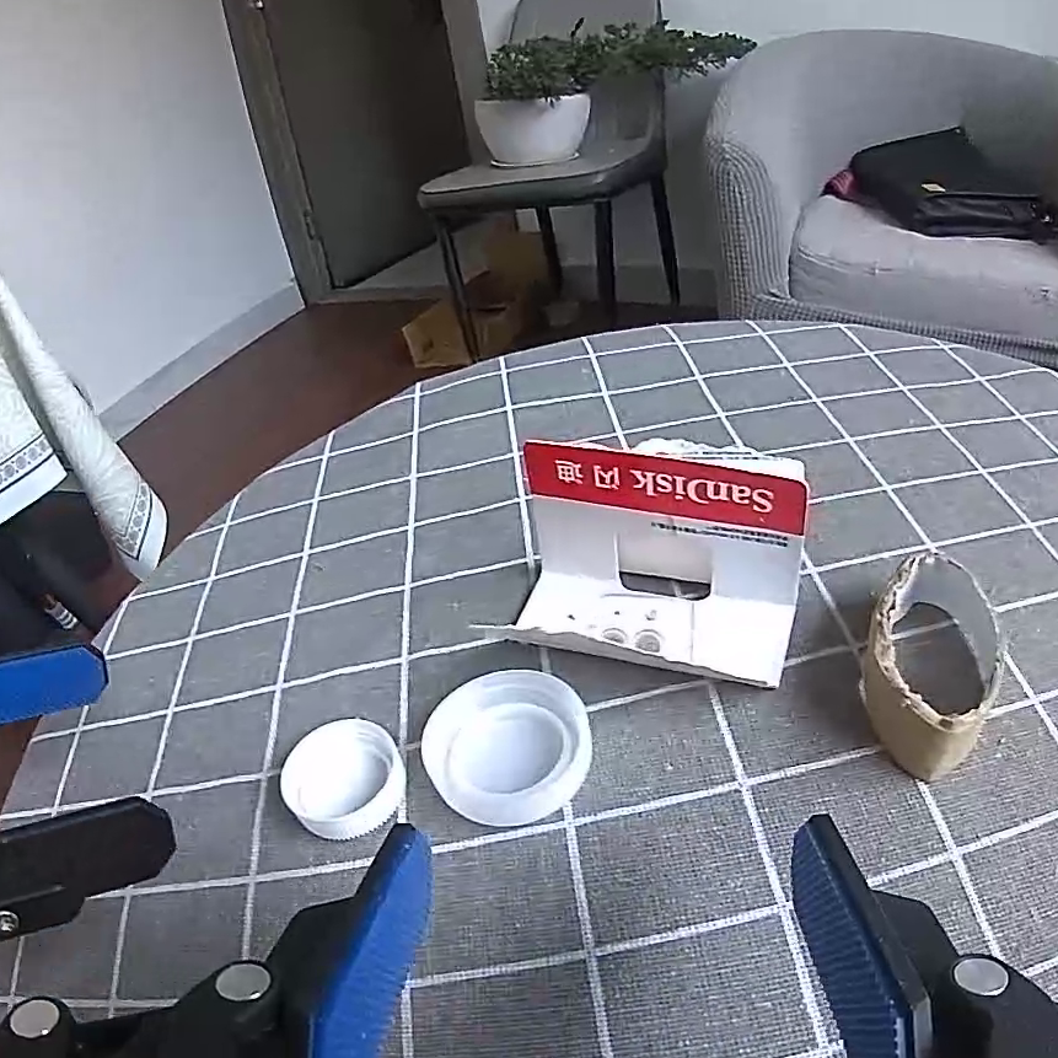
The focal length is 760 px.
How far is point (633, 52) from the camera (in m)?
1.080
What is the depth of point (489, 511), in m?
0.258
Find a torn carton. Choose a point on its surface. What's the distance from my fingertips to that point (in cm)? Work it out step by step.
Where the fingertips would meet: pixel (614, 842), depth: about 12.9 cm
Torn carton: pixel (670, 552), depth: about 20.5 cm
Ahead = object depth - fingertip depth = 20.5 - 12.9 = 7.6 cm
Right of the fingertips: about 1.6 cm
Down from the fingertips: about -5.9 cm
Total distance = sqrt(ahead^2 + right^2 + down^2) = sqrt(7.6^2 + 1.6^2 + (-5.9)^2) = 9.8 cm
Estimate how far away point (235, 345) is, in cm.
199.9
